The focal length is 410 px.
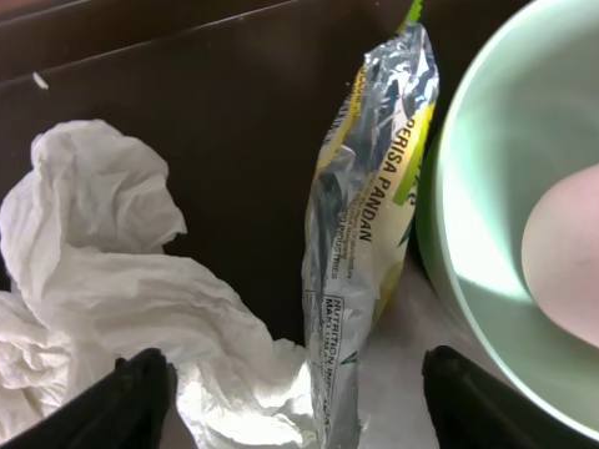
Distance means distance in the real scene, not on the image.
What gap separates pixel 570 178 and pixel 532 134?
0.023m

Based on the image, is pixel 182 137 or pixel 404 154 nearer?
pixel 404 154

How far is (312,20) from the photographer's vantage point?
0.146 meters

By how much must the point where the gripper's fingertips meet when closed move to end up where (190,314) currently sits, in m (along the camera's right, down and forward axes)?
(-0.029, -0.008, 0.019)

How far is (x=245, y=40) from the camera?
0.144 m

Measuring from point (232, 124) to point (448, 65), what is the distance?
8.2cm

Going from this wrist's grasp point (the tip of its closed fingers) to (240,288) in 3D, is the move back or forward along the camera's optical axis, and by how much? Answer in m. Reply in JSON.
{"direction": "forward", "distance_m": 0.042}

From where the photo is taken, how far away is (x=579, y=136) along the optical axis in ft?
0.482

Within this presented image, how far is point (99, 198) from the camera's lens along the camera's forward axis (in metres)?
0.113

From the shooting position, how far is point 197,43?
5.62 inches

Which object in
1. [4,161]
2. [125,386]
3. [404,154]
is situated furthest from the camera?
[4,161]

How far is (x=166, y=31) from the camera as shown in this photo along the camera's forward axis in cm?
14.2

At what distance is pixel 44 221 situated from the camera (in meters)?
0.105

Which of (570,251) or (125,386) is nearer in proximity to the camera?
(125,386)

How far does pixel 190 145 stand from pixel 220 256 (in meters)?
0.040

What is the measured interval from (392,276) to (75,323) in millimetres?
80

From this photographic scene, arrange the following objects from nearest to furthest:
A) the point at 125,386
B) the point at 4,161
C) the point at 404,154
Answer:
the point at 125,386
the point at 404,154
the point at 4,161

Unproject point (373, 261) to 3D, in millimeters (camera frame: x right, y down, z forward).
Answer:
(17, 8, 93)

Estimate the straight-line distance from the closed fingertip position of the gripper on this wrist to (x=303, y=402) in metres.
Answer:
0.031

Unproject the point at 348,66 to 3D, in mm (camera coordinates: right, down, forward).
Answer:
(18, -57, 146)

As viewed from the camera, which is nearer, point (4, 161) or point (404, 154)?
point (404, 154)

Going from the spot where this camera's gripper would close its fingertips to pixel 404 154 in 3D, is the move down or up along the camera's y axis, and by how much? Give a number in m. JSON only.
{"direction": "up", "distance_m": 0.051}

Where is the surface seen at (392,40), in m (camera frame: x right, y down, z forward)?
(0.025, -0.050, 0.110)

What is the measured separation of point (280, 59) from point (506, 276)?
111 millimetres

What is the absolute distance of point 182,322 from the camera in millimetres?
113

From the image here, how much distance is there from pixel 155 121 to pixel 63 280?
0.206 ft

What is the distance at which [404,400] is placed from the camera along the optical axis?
0.453 feet
